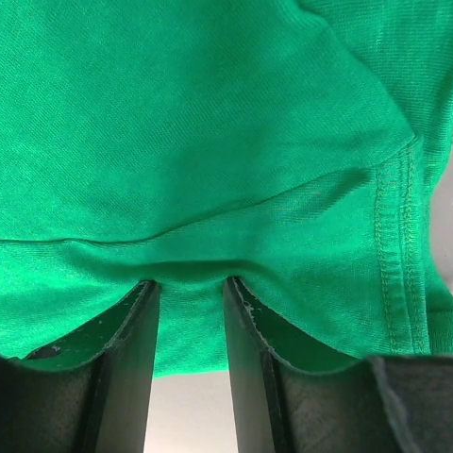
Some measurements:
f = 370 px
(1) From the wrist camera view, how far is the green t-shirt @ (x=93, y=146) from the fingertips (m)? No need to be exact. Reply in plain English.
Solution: The straight-line distance between the gripper tips and the green t-shirt is 0.07 metres.
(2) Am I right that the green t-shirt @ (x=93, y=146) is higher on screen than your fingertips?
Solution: Yes.
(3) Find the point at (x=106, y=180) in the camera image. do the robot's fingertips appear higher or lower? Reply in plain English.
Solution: In the camera image, the robot's fingertips appear lower than the point at (x=106, y=180).
